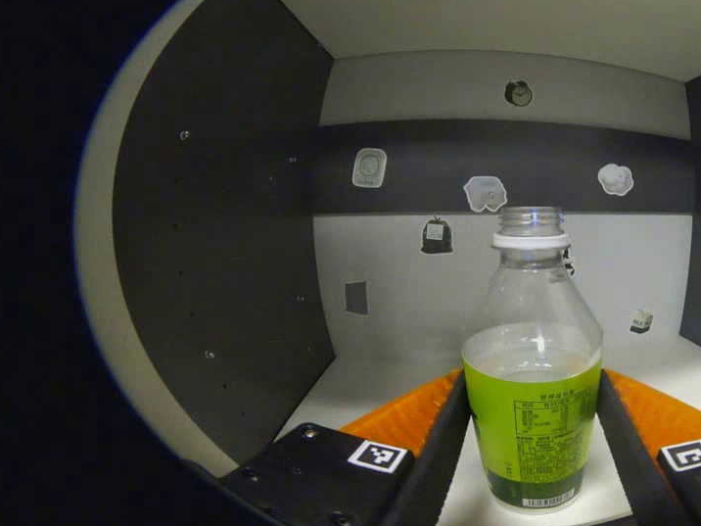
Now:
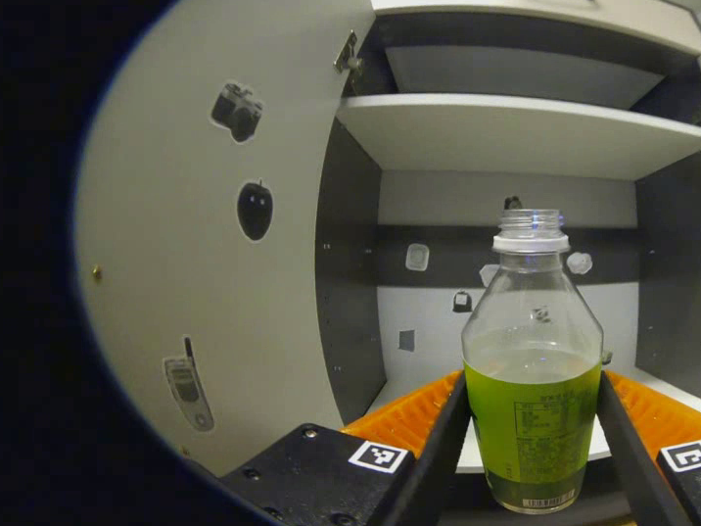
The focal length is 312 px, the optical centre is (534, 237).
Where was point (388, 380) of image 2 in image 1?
[336, 357]
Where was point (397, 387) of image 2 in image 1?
[352, 367]
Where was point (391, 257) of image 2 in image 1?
[331, 170]
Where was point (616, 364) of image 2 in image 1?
[653, 333]
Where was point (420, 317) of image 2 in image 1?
[374, 262]
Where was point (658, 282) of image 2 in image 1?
out of view
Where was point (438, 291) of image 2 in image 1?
[400, 220]
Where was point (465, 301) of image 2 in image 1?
[441, 234]
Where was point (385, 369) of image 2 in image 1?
[331, 342]
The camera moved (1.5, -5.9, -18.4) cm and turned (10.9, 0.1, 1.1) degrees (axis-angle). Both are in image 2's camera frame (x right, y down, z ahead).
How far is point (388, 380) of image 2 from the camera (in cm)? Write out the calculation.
In image 1: (336, 357)
Lens distortion: too large to triangulate
Estimated depth ≈ 45.3 cm
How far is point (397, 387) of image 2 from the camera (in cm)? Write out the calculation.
In image 1: (352, 367)
Lens distortion: too large to triangulate
Estimated depth ≈ 44.2 cm
